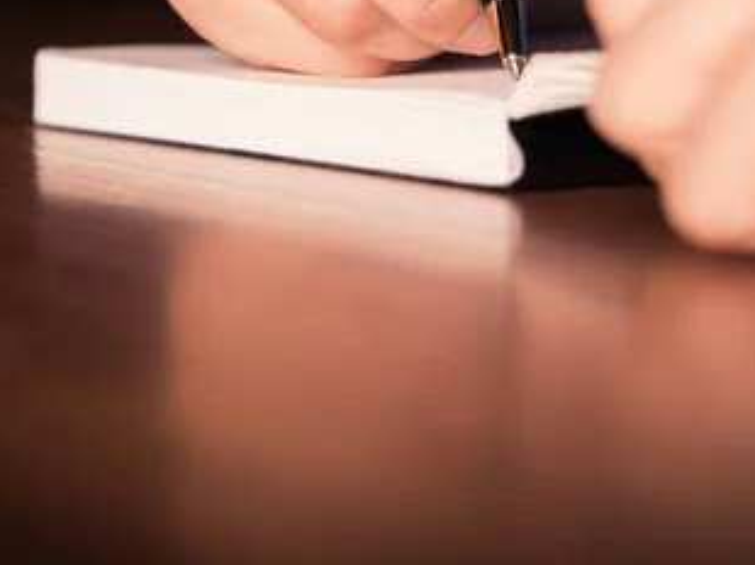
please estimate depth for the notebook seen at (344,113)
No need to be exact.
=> 18 in.
